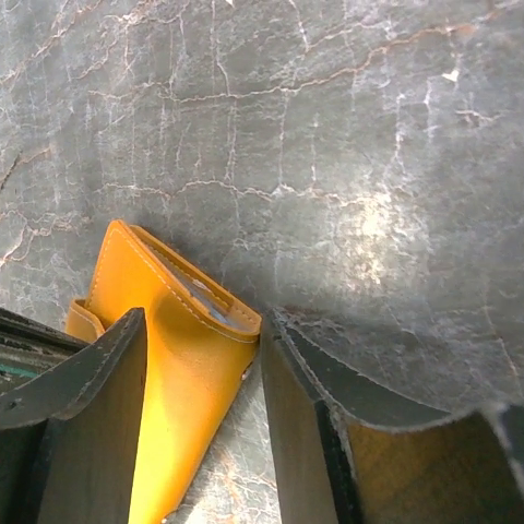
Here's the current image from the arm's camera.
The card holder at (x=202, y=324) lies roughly 0.006 m from the fingertips.
